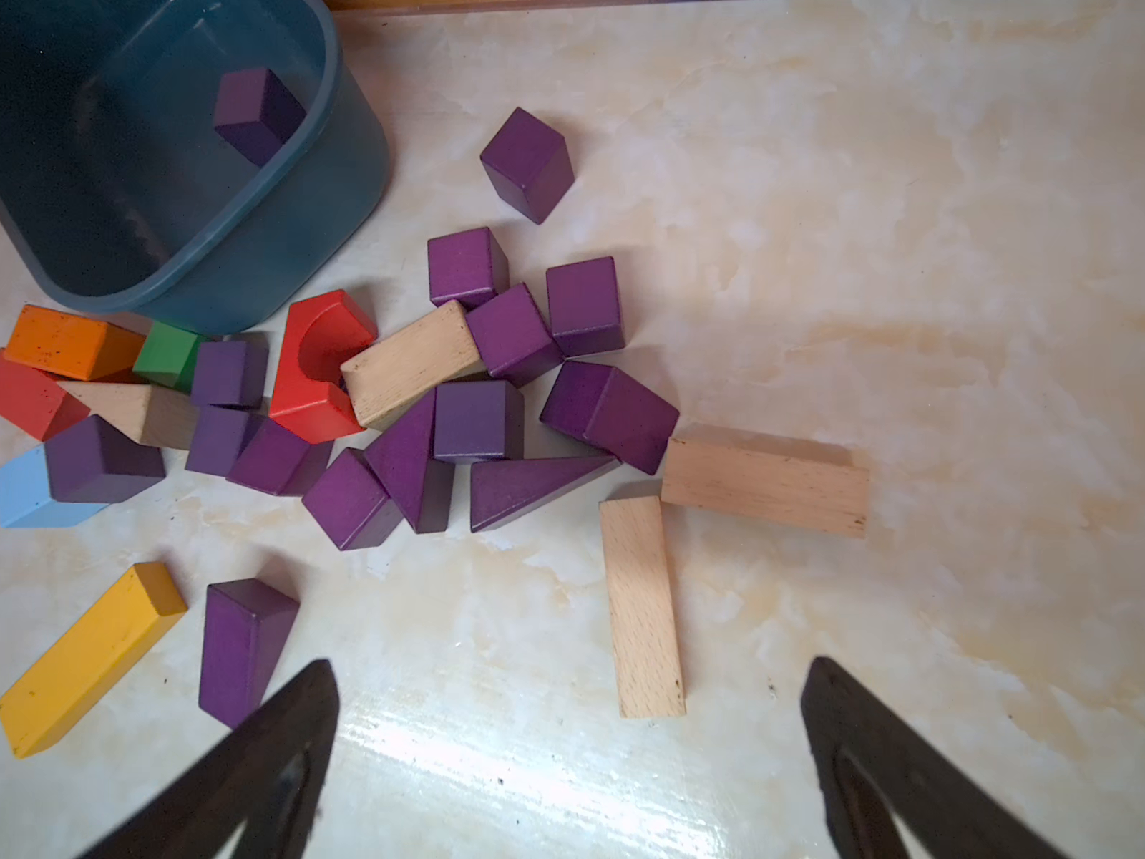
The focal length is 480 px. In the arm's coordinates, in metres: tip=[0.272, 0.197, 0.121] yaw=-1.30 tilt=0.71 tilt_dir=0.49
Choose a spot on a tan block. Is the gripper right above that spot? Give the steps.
Tan block: at (641, 605)
Spot straight below the gripper: (612, 615)
Gap right in the image ≈ 0.012 m
Gap up in the image ≈ 0.004 m
Image right, in the arm's axes = (cos(yaw), sin(yaw)) = (cos(-1.30), sin(-1.30)) = (0.267, -0.964)
Image up, in the arm's axes = (-sin(yaw), cos(yaw)) = (0.964, 0.267)
Move = gap right * image right + gap up * image up = 0.012 * (0.267, -0.964) + 0.004 * (0.964, 0.267) = (0.007, -0.011) m
Target = tip + move = (0.272, 0.197) + (0.007, -0.011) = (0.279, 0.186) m
Distance to move = sqrt(0.007^2 + (-0.011)^2) = 0.013 m
Lined up (within 0.02 m)? 0.013 < 0.02, so yes
